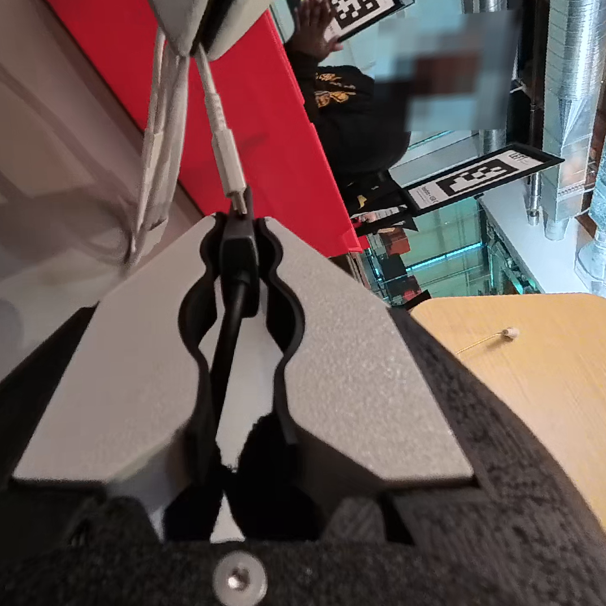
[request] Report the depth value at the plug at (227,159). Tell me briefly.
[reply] Around 12 cm.
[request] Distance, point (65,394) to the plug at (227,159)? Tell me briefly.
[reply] The distance is about 8 cm.
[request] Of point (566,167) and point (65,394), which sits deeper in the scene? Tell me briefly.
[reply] Farther: point (566,167)
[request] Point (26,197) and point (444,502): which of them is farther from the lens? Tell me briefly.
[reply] Probably point (26,197).
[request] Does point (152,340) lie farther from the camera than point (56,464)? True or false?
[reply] True
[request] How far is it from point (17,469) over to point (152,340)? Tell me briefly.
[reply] About 3 cm, straight-line.
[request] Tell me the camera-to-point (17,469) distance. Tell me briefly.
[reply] Its depth is about 6 cm.
